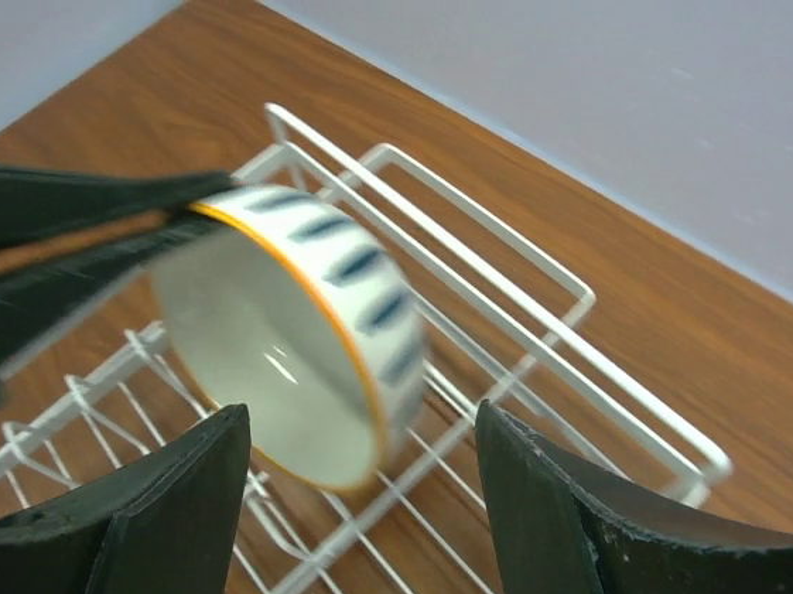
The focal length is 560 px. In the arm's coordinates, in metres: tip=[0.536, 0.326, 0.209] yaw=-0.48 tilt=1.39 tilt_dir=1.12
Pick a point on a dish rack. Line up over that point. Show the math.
Dish rack: at (313, 557)
Spot straight below the gripper: (371, 441)
Gap right in the picture ~ -0.056 m
Gap up in the picture ~ -0.008 m
Picture right, in the arm's axes = (cos(yaw), sin(yaw)) = (cos(-0.48), sin(-0.48)) = (0.887, -0.462)
Picture up, in the arm's axes = (-sin(yaw), cos(yaw)) = (0.462, 0.887)
Move = gap right * picture right + gap up * picture up = -0.056 * (0.887, -0.462) + (-0.008) * (0.462, 0.887) = (-0.053, 0.019) m
New position = tip + move = (0.536, 0.326) + (-0.053, 0.019) = (0.483, 0.345) m
Distance to move = sqrt((-0.053)**2 + 0.019**2) = 0.056 m
Lined up before the move (within 0.02 m)? 0.056 >= 0.02, so no
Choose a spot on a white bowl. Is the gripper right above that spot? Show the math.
White bowl: at (293, 318)
Spot straight below the gripper: (371, 441)
Gap right in the picture ~ -0.031 m
Gap up in the picture ~ 0.056 m
Picture right, in the arm's axes = (cos(yaw), sin(yaw)) = (cos(-0.48), sin(-0.48)) = (0.887, -0.462)
Picture up, in the arm's axes = (-sin(yaw), cos(yaw)) = (0.462, 0.887)
Move = gap right * picture right + gap up * picture up = -0.031 * (0.887, -0.462) + 0.056 * (0.462, 0.887) = (-0.002, 0.064) m
New position = tip + move = (0.536, 0.326) + (-0.002, 0.064) = (0.534, 0.390) m
Distance to move = sqrt((-0.002)**2 + 0.064**2) = 0.064 m
Lined up (within 0.02 m)? 0.064 >= 0.02, so no
